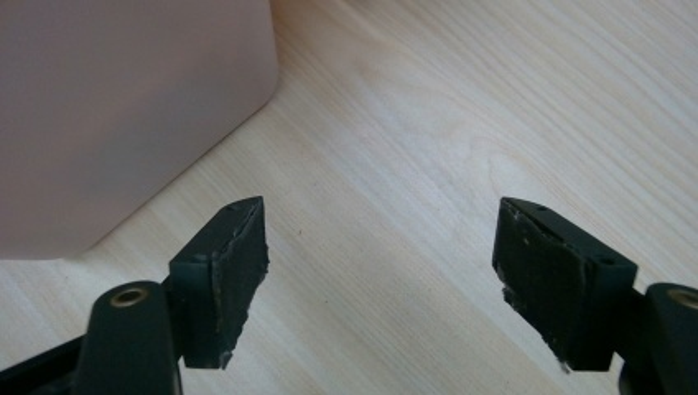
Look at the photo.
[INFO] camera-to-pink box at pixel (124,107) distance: 11 cm
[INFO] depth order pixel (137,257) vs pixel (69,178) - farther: pixel (137,257)
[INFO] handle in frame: 0
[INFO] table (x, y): (461,124)
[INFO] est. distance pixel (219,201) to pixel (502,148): 16 cm
